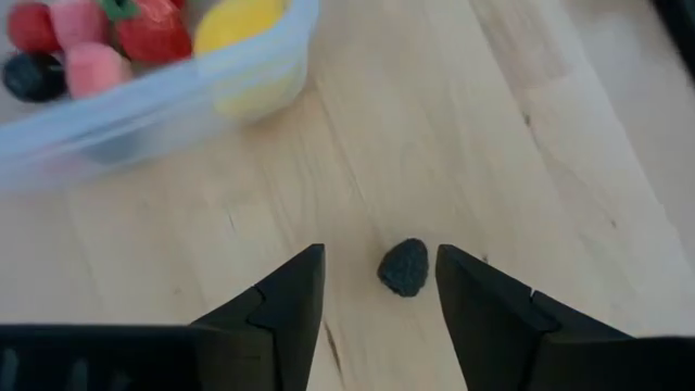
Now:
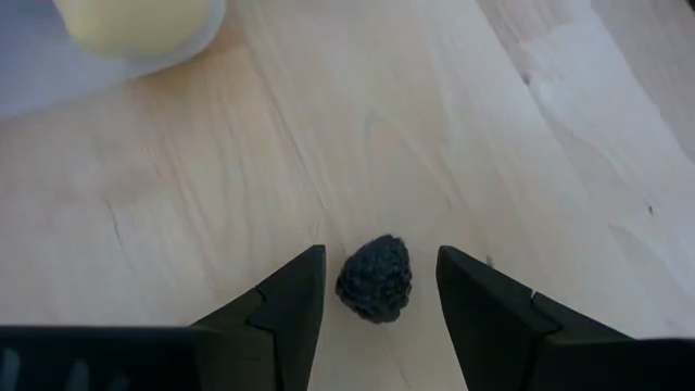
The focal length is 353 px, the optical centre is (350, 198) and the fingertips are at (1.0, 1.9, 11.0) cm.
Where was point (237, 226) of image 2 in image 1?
[310, 225]
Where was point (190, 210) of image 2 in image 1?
[278, 211]
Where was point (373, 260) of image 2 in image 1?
[403, 255]
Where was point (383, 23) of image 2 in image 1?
[418, 75]
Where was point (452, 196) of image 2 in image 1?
[462, 208]
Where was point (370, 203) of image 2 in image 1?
[403, 213]
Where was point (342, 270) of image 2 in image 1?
[382, 261]
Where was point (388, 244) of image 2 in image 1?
[412, 245]
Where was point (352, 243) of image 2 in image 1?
[389, 242]
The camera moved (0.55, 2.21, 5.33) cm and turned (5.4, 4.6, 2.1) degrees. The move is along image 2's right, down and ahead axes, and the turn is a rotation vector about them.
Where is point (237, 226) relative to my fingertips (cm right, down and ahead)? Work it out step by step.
In image 1: (310, 225)
Lens distortion: small
Without the rotation = (310, 225) rotated by (-5.4, -4.6, -2.1) degrees = (282, 261)
Shift in x = 282 − 237 = 45 px
Pixels from centre = 282 − 350 = -68 px
Depth = (focal length × move right − pixels from centre × move ahead) / shift = (353 × 0.55 − (-68) × 5.33) / 45 = (194.15 − (-362.44)) / 45 = 556.59 / 45 = 12.4 cm
Right of the camera = (x − centre x) × depth / focal length = (237 − 350) × 12.4 / 353 = -4.0 cm
Down from the camera = (y − centre y) × depth / focal length = (226 − 198) × 12.4 / 353 = 1.0 cm
Offset = (right, down, depth) − fingertips = (-4.0, 1.0, 12.4) − (1.0, 1.9, 11.0) = (-5.0, -0.9, 1.4) cm
If I closed now, would that point be between the fingertips? no
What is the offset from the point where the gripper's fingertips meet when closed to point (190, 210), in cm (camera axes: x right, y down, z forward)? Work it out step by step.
In image 1: (278, 211)
Lens distortion: small
Without the rotation = (278, 211) rotated by (-5.4, -4.6, -2.1) degrees = (248, 248)
Shift in x = 248 − 190 = 58 px
Pixels from centre = 248 − 350 = -102 px
Depth = (focal length × move right − pixels from centre × move ahead) / shift = (353 × 0.55 − (-102) × 5.33) / 58 = (194.15 − (-543.66)) / 58 = 737.81 / 58 = 12.7 cm
Right of the camera = (x − centre x) × depth / focal length = (190 − 350) × 12.7 / 353 = -5.8 cm
Down from the camera = (y − centre y) × depth / focal length = (210 − 198) × 12.7 / 353 = 0.4 cm
Offset = (right, down, depth) − fingertips = (-5.8, 0.4, 12.7) − (1.0, 1.9, 11.0) = (-6.8, -1.5, 1.7) cm
If I closed now, would that point be between the fingertips? no
